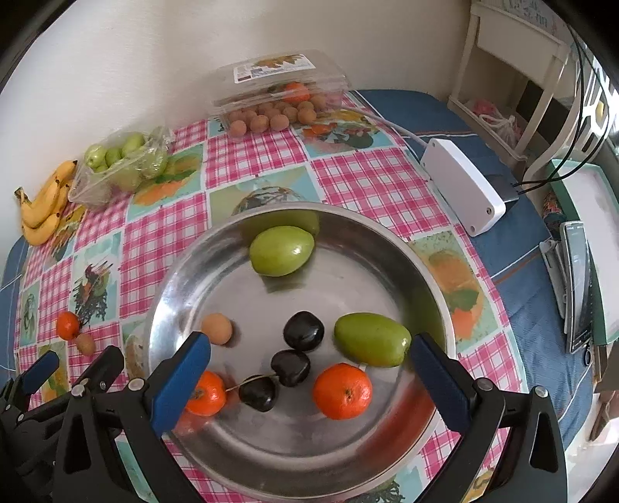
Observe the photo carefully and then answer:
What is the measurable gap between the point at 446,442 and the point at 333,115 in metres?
0.420

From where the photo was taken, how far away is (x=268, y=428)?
0.491 ft

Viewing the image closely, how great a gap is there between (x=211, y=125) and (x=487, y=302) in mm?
444

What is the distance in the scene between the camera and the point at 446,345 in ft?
0.459

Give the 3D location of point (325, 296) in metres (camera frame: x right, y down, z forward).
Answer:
(0.014, 0.025, 0.194)

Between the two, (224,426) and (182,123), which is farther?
(182,123)

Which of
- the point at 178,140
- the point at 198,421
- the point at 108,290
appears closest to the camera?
the point at 198,421

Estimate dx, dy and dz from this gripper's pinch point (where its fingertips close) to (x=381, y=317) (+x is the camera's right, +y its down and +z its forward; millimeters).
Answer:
(49, -1, 26)

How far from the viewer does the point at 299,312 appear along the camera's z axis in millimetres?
169

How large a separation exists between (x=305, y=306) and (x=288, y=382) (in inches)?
2.53

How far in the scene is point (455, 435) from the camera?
0.436 ft

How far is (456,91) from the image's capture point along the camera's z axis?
0.336 meters

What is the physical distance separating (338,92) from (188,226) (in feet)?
0.804

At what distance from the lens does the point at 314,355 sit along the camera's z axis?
17.4 centimetres

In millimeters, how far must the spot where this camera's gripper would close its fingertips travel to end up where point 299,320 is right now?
36

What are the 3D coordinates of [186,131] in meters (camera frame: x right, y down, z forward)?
(-0.207, -0.229, 0.317)

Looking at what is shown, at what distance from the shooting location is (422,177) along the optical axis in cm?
24.5

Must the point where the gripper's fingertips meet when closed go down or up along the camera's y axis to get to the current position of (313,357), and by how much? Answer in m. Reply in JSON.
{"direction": "down", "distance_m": 0.034}

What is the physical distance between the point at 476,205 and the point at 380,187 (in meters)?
0.107

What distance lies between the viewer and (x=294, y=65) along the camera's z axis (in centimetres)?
22.8

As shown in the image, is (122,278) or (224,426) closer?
(224,426)

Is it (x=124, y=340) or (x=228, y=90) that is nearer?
(x=124, y=340)

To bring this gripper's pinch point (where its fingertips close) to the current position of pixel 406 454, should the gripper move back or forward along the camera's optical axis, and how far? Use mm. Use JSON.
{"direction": "back", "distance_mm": 20}

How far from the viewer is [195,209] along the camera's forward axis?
23.7cm

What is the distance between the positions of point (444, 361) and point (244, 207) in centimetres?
22.0

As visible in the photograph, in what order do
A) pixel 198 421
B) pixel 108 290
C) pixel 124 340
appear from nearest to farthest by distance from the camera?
pixel 198 421
pixel 124 340
pixel 108 290

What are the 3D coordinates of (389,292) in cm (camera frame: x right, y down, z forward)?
(6.7, 2.2, 18.6)
